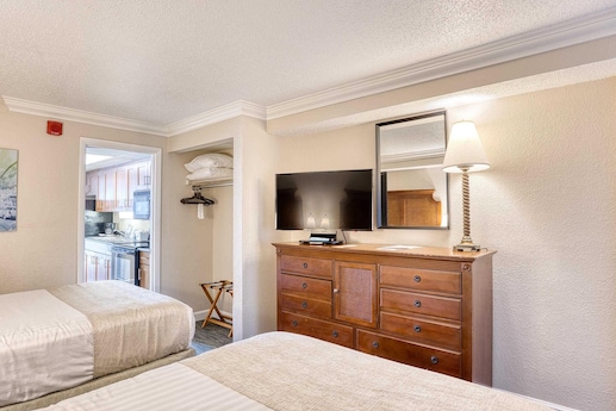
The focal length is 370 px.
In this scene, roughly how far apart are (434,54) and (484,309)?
173 cm

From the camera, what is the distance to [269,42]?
91.1 inches

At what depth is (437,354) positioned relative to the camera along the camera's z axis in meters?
2.40

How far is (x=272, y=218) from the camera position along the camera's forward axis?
12.6 feet

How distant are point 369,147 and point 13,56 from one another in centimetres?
279

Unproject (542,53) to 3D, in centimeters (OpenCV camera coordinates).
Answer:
(141, -92, 236)

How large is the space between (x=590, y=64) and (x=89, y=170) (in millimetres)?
7210

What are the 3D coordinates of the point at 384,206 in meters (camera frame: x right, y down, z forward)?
(0.65, 0.01, 3.28)

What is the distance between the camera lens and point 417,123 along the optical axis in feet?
10.2

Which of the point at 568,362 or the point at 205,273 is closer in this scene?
the point at 568,362

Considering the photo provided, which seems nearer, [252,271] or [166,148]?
[252,271]

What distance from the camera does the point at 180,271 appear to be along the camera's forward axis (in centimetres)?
450

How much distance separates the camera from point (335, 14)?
2.03 metres

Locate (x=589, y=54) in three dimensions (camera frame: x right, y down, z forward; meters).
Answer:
(1.58, -0.85, 2.23)

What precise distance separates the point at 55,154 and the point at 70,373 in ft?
7.85

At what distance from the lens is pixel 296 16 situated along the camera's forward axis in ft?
6.64

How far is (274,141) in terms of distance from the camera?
391 centimetres

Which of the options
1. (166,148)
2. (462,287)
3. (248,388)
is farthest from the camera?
(166,148)

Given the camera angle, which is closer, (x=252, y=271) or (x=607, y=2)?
(x=607, y=2)

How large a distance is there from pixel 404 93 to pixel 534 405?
222cm

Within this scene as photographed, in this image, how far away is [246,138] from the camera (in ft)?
11.8

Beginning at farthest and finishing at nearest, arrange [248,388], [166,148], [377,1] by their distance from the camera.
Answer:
1. [166,148]
2. [377,1]
3. [248,388]

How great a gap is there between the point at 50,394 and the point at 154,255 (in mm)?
2344
